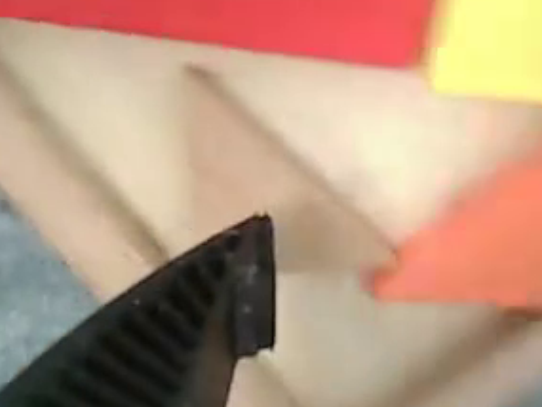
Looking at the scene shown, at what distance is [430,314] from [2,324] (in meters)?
0.07

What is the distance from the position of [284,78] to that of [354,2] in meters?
0.02

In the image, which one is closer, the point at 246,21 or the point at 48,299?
the point at 246,21

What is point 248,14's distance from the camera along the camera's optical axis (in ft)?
0.42

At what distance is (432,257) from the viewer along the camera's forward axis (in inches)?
5.83

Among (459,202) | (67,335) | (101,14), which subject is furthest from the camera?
(459,202)

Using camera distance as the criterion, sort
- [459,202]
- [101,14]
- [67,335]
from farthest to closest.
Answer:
1. [459,202]
2. [101,14]
3. [67,335]

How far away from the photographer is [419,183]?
0.15m

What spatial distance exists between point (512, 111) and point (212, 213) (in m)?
0.05

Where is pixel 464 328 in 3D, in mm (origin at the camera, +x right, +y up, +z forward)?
(36, -23, 158)

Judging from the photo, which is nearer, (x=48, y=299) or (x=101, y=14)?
(x=101, y=14)

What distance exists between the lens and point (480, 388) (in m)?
0.16

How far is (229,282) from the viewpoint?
114 millimetres

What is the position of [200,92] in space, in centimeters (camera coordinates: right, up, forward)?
(-1.1, 1.8, 13.9)

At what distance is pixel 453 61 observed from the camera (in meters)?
0.13

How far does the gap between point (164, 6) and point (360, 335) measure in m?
0.07

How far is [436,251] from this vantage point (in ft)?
0.48

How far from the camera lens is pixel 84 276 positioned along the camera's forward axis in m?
0.14

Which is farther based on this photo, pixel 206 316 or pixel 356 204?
pixel 356 204

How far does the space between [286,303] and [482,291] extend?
0.113 ft

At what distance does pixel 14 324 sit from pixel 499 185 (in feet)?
0.28

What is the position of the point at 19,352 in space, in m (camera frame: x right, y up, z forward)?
(-0.043, -0.025, 0.157)

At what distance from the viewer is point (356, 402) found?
0.536ft
